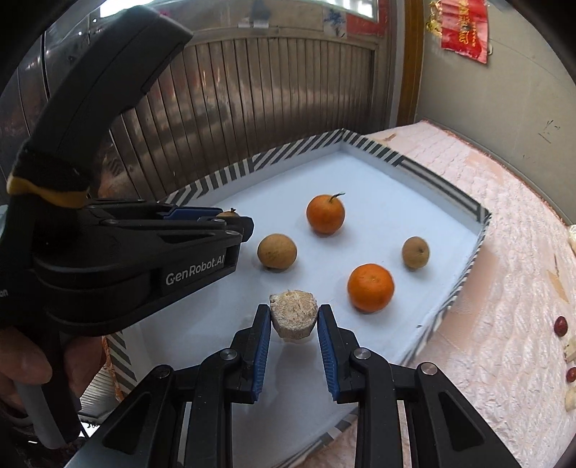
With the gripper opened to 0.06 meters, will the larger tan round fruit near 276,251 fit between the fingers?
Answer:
yes
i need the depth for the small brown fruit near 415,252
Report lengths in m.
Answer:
0.149 meters
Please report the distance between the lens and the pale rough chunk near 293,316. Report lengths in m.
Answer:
0.110 meters
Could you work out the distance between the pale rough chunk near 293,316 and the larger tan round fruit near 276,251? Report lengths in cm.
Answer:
5.6 centimeters
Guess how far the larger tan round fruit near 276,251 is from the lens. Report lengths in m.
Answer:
0.153 meters
